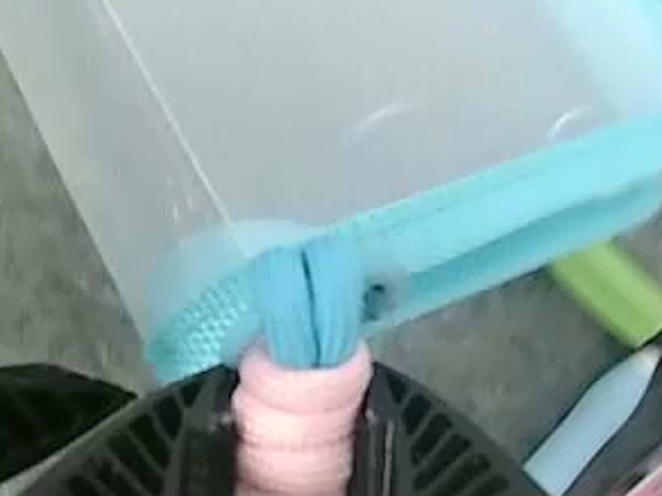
Prompt: Tell me the distance between the spot at (114, 297) and the spot at (427, 177). [metres]
Response: 0.084

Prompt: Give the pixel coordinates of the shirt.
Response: Not in frame

Prompt: Depth to the light blue pen, please. [metres]
Response: 0.243

